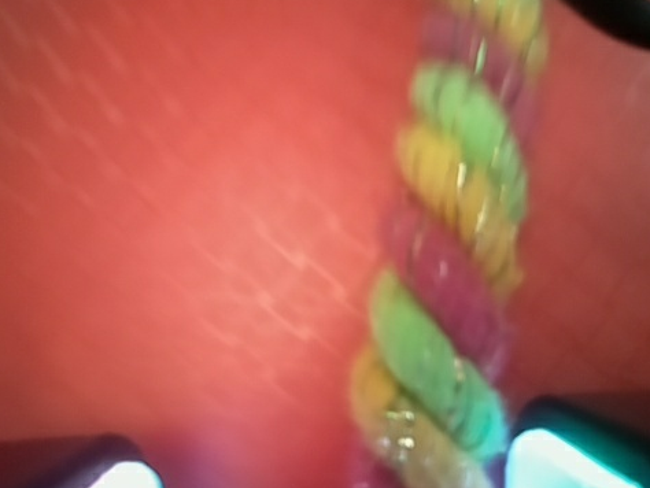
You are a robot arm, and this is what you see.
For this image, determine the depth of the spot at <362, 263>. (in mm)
It's roughly 79mm from the lens.
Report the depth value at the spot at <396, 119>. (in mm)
Somewhere near 84mm.
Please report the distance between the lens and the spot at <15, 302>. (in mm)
It's 83mm away.
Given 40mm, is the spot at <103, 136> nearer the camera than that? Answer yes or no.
no
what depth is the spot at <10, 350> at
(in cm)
Depth: 8.1cm.
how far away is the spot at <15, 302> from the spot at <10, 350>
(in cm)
They're about 0.9cm apart.
